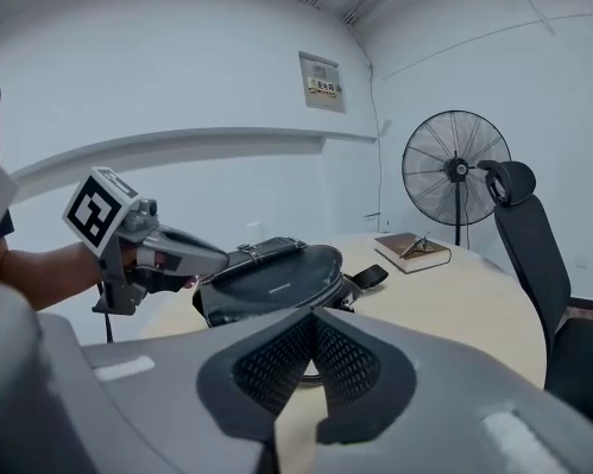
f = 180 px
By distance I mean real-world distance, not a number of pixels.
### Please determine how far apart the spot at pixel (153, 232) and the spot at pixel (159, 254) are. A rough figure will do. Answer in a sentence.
My estimate is 0.04 meters.

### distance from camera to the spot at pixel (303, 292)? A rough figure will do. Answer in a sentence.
The depth is 0.25 meters.

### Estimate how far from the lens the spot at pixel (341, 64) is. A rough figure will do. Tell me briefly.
Close to 1.27 meters.

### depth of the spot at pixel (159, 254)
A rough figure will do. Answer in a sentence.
I'd estimate 0.17 meters.

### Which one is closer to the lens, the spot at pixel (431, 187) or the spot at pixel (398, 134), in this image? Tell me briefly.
The spot at pixel (431, 187), it seems.

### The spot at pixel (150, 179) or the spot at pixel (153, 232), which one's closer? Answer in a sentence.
It's the spot at pixel (153, 232).

